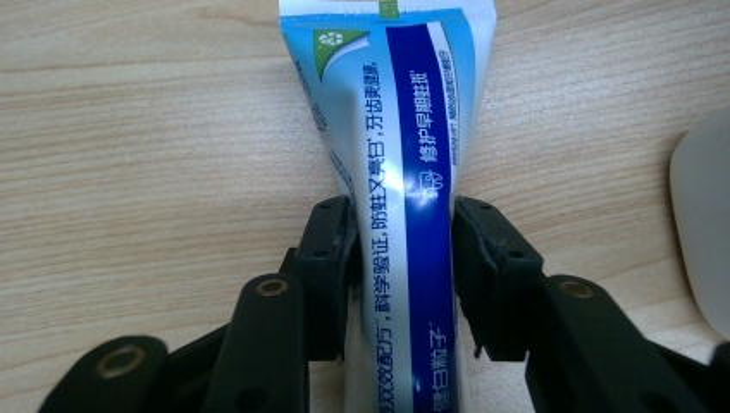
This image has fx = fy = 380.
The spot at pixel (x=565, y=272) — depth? I'd estimate 11 centimetres.
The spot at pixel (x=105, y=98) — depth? I'd estimate 12 centimetres.
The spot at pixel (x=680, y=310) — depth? I'd estimate 11 centimetres.
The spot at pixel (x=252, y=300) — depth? I'd estimate 6 centimetres.
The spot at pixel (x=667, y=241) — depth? I'd estimate 11 centimetres.
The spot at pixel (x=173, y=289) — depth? I'd estimate 11 centimetres.
